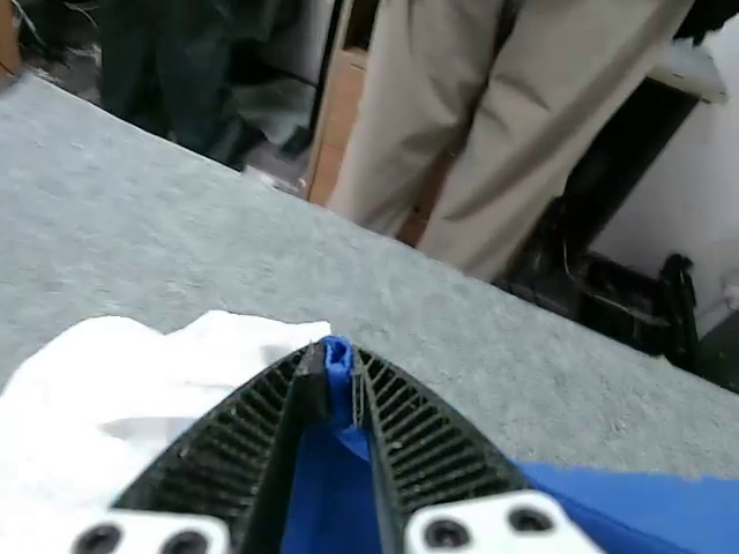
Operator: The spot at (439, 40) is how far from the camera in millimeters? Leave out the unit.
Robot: 622
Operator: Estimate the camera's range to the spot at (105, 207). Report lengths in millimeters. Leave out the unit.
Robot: 436
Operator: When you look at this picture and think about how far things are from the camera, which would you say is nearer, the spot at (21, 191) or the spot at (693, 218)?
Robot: spot at (21, 191)
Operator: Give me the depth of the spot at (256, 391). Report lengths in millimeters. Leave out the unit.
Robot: 110
